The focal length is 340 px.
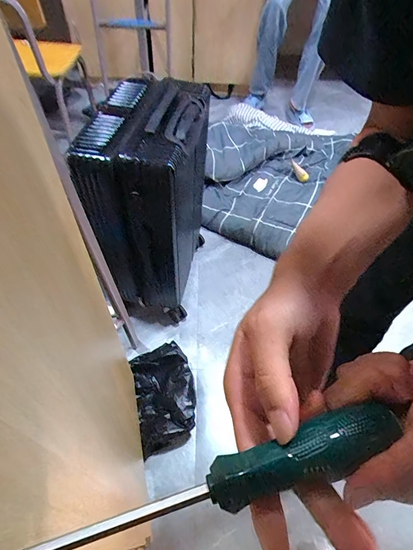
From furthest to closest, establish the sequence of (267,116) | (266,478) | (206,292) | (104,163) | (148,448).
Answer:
1. (267,116)
2. (206,292)
3. (148,448)
4. (104,163)
5. (266,478)

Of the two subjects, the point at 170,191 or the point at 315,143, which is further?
the point at 315,143

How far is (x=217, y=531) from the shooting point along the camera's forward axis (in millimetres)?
839

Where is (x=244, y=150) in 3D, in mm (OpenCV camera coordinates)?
(160, -527, 1434)

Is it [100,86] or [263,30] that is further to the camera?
[100,86]

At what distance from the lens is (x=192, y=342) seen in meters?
1.14

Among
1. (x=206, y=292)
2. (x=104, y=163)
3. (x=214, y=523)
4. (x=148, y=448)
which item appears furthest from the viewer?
(x=206, y=292)

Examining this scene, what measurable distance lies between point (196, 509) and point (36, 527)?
0.39 m

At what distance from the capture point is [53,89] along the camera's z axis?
1556 mm

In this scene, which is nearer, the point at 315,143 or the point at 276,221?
the point at 276,221

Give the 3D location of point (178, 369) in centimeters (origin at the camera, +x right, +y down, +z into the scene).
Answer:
(-8.1, 27.7, 99.2)

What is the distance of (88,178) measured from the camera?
0.73 metres

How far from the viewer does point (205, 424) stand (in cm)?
100.5

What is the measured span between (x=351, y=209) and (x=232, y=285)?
0.96 metres

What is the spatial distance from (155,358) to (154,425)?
187 millimetres

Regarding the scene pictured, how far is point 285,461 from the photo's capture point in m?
0.17

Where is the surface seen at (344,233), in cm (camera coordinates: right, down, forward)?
(11.2, -3.4, 27.6)

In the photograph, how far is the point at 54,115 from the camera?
170.4 centimetres

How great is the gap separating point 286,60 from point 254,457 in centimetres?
206.3

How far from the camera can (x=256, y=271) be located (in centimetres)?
128.5

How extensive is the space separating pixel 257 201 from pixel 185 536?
1126 millimetres

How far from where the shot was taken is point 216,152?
135.2cm

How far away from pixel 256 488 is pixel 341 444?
4.7 cm
